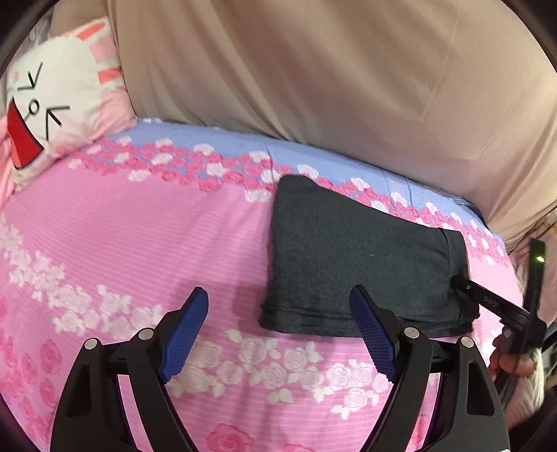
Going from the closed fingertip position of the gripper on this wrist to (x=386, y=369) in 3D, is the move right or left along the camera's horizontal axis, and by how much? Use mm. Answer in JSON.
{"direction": "right", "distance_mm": 41}

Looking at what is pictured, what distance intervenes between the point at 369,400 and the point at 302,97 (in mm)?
444

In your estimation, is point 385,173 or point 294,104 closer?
point 294,104

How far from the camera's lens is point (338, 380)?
0.540 ft

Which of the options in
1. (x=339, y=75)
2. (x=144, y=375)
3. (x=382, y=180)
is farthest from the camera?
(x=382, y=180)

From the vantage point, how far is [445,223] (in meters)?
0.385

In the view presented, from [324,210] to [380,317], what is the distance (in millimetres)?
196

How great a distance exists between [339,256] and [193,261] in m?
0.153

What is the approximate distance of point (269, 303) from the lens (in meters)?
0.179

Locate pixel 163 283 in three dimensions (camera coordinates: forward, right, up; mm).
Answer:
(190, -115, -48)

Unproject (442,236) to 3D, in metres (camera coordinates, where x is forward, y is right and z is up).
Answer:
(0.267, 0.253, -0.003)

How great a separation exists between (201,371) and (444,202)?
60.9 cm

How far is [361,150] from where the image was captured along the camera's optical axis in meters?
0.403

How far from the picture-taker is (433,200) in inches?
16.81

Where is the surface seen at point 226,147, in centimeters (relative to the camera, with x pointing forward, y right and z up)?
(38.2, -10.1, 16.6)

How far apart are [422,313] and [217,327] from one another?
0.225 metres

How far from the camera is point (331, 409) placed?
0.144 metres

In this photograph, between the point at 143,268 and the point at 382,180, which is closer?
the point at 143,268

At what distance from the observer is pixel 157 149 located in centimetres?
34.2

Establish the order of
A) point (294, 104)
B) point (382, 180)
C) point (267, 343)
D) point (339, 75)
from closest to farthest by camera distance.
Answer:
point (267, 343)
point (339, 75)
point (294, 104)
point (382, 180)

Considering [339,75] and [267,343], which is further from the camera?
[339,75]

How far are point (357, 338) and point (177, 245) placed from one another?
0.218m

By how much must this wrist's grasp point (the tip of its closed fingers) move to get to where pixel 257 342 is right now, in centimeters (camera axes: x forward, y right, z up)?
(4.5, -2.0, -6.1)

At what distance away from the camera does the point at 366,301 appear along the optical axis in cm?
9.5

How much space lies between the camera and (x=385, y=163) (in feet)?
1.373

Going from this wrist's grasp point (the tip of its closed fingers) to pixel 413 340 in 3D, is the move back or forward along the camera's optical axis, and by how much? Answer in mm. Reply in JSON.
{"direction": "back", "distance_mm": 67}

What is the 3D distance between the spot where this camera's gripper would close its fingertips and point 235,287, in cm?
9.0
